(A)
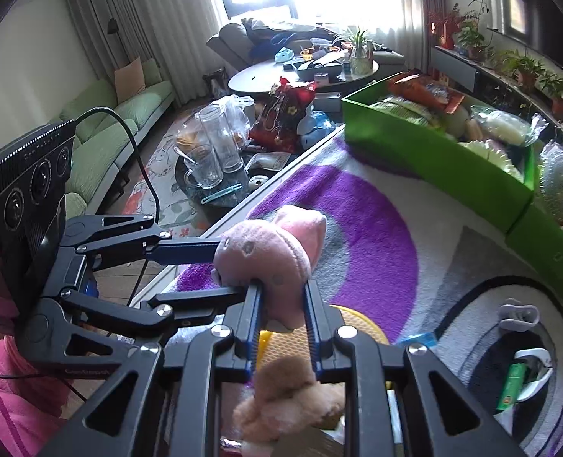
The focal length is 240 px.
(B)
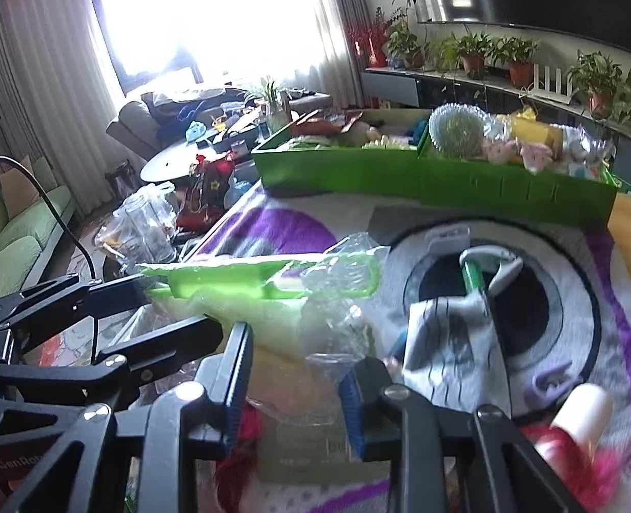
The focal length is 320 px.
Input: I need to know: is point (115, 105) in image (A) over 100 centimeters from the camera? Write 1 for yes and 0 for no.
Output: 1
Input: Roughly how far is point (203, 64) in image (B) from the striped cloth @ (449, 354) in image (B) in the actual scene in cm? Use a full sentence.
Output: The Euclidean distance from point (203, 64) in image (B) to the striped cloth @ (449, 354) in image (B) measures 273.8 centimeters.
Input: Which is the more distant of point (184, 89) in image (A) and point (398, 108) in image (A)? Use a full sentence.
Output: Between point (184, 89) in image (A) and point (398, 108) in image (A), the one lying at greater depth is point (184, 89) in image (A).
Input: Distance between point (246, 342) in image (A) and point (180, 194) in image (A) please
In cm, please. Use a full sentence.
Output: As the crow flies, point (246, 342) in image (A) to point (180, 194) in image (A) is 122.8 centimeters.
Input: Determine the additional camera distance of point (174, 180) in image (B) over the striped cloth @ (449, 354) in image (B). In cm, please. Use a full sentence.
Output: The depth of point (174, 180) in image (B) exceeds that of the striped cloth @ (449, 354) in image (B) by 85.8 centimeters.
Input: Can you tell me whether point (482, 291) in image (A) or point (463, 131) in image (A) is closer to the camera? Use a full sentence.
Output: Depth-wise, of point (482, 291) in image (A) and point (463, 131) in image (A), the nearer is point (482, 291) in image (A).
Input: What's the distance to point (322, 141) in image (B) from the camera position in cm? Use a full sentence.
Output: The z-distance from the camera to point (322, 141) in image (B) is 48.8 centimeters.
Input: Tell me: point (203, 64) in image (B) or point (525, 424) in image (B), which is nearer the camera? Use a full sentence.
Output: Of point (203, 64) in image (B) and point (525, 424) in image (B), the lower depth value goes to point (525, 424) in image (B).
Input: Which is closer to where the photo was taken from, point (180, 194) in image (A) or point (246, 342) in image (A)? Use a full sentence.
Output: Between point (246, 342) in image (A) and point (180, 194) in image (A), the nearer to the camera turns out to be point (246, 342) in image (A).
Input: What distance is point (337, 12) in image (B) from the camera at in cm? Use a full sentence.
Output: The image puts point (337, 12) in image (B) at a depth of 207.4 centimeters.
